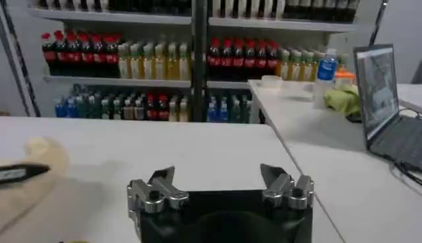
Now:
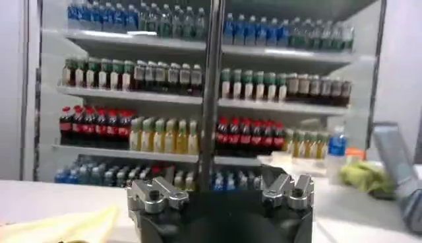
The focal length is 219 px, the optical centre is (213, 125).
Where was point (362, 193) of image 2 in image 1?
[342, 116]
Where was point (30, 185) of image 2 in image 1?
[24, 120]
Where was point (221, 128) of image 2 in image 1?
[213, 50]
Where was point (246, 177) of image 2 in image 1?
[239, 100]
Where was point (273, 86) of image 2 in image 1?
[270, 0]
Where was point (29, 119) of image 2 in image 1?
[12, 47]
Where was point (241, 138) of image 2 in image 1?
[233, 61]
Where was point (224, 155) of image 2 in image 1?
[216, 79]
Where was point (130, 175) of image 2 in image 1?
[126, 103]
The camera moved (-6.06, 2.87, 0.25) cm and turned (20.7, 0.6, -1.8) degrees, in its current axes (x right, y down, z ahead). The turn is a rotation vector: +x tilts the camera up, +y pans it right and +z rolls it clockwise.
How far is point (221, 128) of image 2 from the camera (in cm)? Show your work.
Same point in image 1: (213, 50)
Lens distortion: small
Without the rotation = (213, 50) rotated by (-20.7, -0.6, 1.8) degrees = (212, 132)
Parallax in x = 212 - 221 = -9 px, too small to triangulate
Depth by eye ≈ 136.4 cm
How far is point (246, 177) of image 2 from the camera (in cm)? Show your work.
Same point in image 1: (239, 100)
Lens distortion: small
Without the rotation = (239, 100) rotated by (-20.7, -0.6, 1.8) degrees = (237, 181)
Parallax in x = 237 - 246 = -9 px, too small to triangulate
Depth by eye ≈ 145.2 cm
